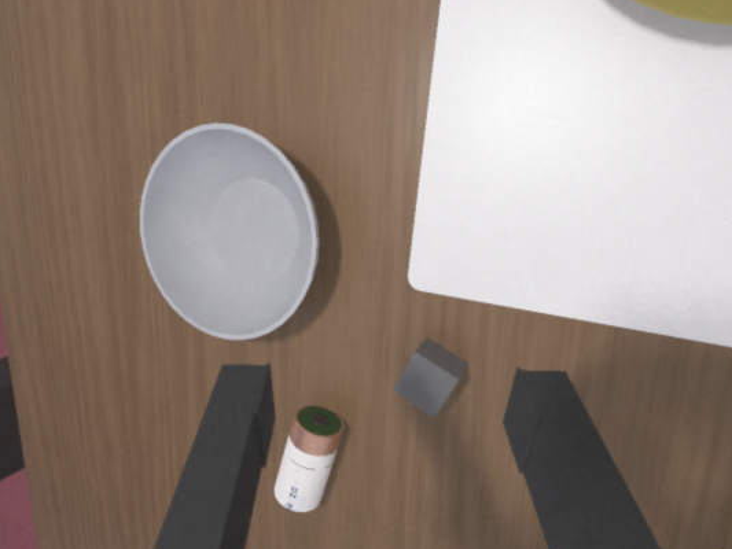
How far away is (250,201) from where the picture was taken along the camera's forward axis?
0.308 m

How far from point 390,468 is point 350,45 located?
26.0 cm

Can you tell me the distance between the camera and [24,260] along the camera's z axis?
409mm

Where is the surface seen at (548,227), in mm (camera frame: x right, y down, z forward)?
(94, -24, 248)

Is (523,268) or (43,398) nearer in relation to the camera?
(523,268)

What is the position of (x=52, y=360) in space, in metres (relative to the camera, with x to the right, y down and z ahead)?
(-0.284, 0.078, 0.419)

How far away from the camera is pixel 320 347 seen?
0.312 m

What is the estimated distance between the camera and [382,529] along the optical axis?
1.042 ft

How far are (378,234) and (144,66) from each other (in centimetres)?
20.3

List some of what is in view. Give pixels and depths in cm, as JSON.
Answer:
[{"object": "bowl", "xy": [228, 231], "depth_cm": 31.8}, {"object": "battery", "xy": [308, 457], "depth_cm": 29.1}, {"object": "cube", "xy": [430, 376], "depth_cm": 25.6}]

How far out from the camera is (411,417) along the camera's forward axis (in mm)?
296

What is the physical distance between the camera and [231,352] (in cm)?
34.0

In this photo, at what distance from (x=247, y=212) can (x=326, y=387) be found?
5.03 inches

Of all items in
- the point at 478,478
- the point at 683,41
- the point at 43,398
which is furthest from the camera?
the point at 43,398

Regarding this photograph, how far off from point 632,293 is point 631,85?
98 millimetres

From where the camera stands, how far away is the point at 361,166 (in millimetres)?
280

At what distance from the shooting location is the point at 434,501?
29.9 centimetres
